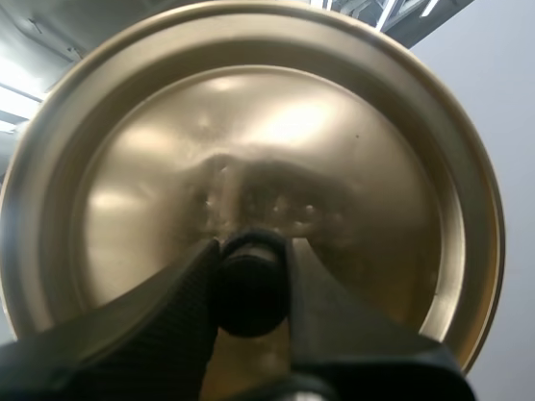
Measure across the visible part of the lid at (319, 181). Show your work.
True span ≈ 18.9 cm
Edge pixels: (14, 159), (497, 194)
Apparent span = sqrt((497 - 14)^2 + (194 - 159)^2) = 484 px
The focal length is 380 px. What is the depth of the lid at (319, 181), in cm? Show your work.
Depth = focal length * true span / apparent span = 380 * 18.9 / 484 = 14.8 cm
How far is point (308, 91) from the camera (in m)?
0.16
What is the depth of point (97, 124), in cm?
14.9
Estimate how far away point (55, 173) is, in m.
0.15
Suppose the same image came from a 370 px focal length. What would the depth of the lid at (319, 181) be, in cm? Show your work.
Depth = focal length * true span / apparent span = 370 * 18.9 / 484 = 14.4 cm
